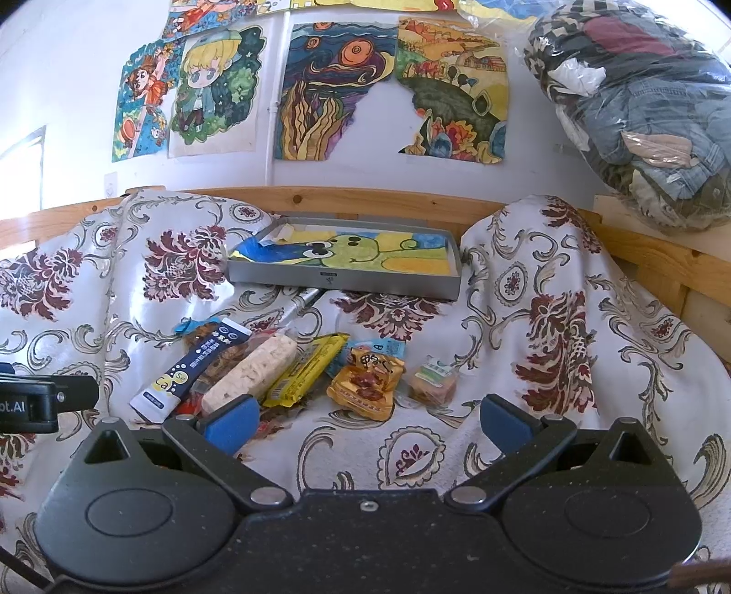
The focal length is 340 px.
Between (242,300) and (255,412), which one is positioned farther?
(242,300)

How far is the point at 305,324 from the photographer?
0.422 meters

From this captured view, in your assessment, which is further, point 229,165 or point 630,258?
point 229,165

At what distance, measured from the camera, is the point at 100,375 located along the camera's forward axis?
0.301 metres

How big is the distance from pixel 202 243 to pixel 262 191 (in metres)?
0.221

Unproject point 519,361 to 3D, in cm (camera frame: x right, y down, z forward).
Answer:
(15.5, 4.8, 32.9)

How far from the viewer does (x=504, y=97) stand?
2.024 ft

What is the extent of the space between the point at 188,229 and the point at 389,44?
595mm

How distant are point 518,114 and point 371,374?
68.3cm

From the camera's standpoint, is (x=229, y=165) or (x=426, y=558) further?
(x=229, y=165)

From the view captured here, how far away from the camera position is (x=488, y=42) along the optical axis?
571mm

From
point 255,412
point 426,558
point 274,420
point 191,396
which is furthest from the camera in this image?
point 191,396

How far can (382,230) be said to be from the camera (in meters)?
0.679

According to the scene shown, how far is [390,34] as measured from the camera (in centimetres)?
58.9

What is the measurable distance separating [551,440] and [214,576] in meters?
0.078

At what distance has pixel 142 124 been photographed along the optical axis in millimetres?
686

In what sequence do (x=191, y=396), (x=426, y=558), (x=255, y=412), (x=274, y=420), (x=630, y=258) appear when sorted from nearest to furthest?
(x=426, y=558) → (x=255, y=412) → (x=274, y=420) → (x=191, y=396) → (x=630, y=258)

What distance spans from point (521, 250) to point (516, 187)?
0.319m

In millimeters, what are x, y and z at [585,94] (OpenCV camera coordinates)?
(351, -359, 386)

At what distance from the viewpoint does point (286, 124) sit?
680 millimetres

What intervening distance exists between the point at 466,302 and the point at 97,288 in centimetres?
54.9

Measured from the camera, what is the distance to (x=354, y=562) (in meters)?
0.041

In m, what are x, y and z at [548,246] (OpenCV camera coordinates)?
(0.250, -0.095, 0.424)
